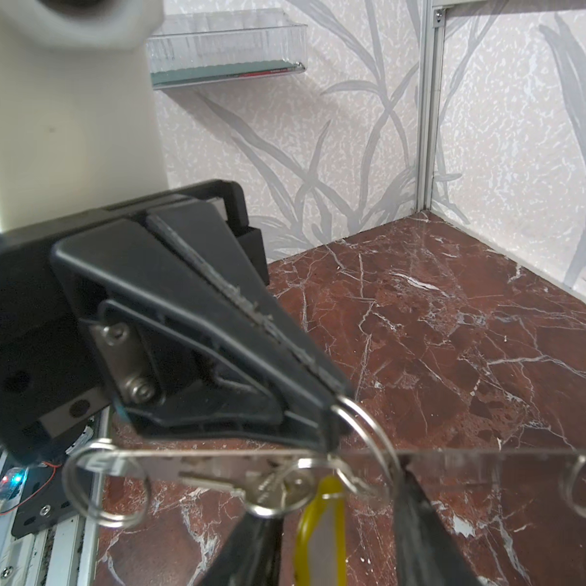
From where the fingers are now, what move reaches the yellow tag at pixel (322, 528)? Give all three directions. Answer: left: 2mm, then down: 9mm, then back: 6mm
